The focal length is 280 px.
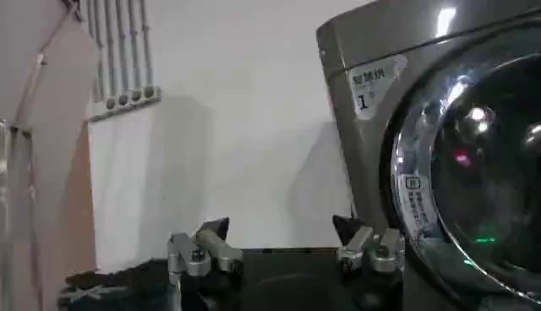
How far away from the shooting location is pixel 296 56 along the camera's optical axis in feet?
4.928

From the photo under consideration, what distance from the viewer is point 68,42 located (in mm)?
1158

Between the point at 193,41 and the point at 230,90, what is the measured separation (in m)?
0.398

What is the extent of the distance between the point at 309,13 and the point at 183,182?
3.840 ft

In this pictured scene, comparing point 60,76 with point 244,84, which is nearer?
point 60,76

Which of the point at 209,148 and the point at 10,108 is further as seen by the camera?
the point at 209,148

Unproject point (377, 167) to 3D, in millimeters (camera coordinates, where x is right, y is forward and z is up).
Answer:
(222, 582, -18)

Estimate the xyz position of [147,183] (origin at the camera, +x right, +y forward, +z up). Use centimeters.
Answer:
(-73.2, 164.5, -14.6)

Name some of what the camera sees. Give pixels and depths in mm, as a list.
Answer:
- dryer door (473, 170): 550 mm

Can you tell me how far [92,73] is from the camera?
1.347 meters

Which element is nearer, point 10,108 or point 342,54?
point 342,54

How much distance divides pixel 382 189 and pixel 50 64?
1264mm

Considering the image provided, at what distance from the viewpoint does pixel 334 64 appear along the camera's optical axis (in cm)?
63.5

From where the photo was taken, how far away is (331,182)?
138.7cm

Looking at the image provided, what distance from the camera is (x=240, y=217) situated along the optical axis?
1.487 metres

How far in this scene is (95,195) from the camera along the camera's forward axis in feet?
5.658

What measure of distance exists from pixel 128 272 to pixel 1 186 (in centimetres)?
68.5

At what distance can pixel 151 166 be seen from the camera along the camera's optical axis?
164.9 cm
